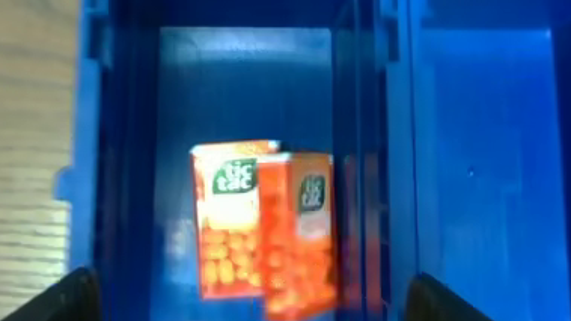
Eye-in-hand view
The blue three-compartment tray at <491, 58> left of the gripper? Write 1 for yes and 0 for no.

0

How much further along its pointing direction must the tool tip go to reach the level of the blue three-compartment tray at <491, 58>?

15 centimeters

